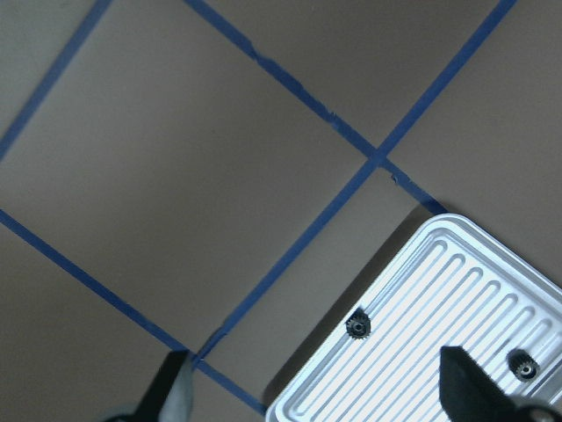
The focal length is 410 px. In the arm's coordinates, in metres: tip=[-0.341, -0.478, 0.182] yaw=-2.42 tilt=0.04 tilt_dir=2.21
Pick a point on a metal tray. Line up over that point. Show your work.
Metal tray: at (455, 289)
Where the gripper would land: (298, 245)
Offset right in the picture ≈ 0.134 m
Offset up in the picture ≈ -0.040 m
Picture right, in the arm's axes = (cos(yaw), sin(yaw)) = (cos(-2.42), sin(-2.42)) = (-0.751, -0.661)
Picture up, in the arm's axes = (-sin(yaw), cos(yaw)) = (0.661, -0.751)
Move = offset right × picture right + offset up × picture up = 0.134 × (-0.751, -0.661) + (-0.040) × (0.661, -0.751) = (-0.127, -0.059) m
Target = tip + move = (-0.341, -0.478) + (-0.127, -0.059) = (-0.468, -0.537) m
Length of the move = √((-0.127)² + (-0.059)²) = 0.140 m
Lined up before moving (within 0.02 m)? 0.140 ≥ 0.02, so no
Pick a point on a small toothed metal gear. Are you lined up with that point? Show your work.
Small toothed metal gear: at (357, 325)
Where the gripper would land: (298, 245)
Offset right in the picture ≈ 0.050 m
Offset up in the picture ≈ -0.069 m
Picture right, in the arm's axes = (cos(yaw), sin(yaw)) = (cos(-2.42), sin(-2.42)) = (-0.751, -0.661)
Picture up, in the arm's axes = (-sin(yaw), cos(yaw)) = (0.661, -0.751)
Move = offset right × picture right + offset up × picture up = 0.050 × (-0.751, -0.661) + (-0.069) × (0.661, -0.751) = (-0.083, 0.019) m
Target = tip + move = (-0.341, -0.478) + (-0.083, 0.019) = (-0.424, -0.459) m
Length of the move = √((-0.083)² + 0.019²) = 0.085 m
Lined up (within 0.02 m)? 0.085 ≥ 0.02, so no
